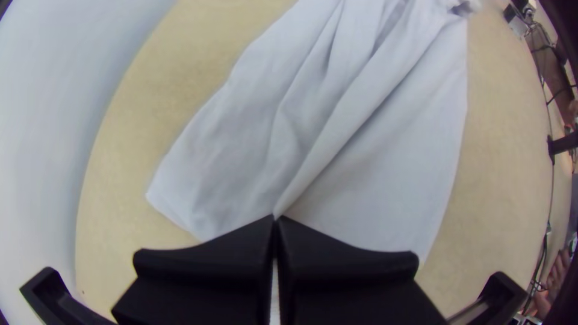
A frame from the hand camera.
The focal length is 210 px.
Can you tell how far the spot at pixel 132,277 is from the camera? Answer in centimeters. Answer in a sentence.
The spot at pixel 132,277 sits about 18cm away.
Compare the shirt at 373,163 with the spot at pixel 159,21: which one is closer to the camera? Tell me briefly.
Looks like the shirt at 373,163.
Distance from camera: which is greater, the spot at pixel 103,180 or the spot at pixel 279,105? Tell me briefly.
Looks like the spot at pixel 103,180.
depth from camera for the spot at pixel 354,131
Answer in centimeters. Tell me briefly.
15cm, roughly.
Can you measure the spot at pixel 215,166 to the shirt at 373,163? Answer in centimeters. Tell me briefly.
Around 12cm, point to point.
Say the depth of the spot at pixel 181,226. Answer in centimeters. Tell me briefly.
17cm from the camera.
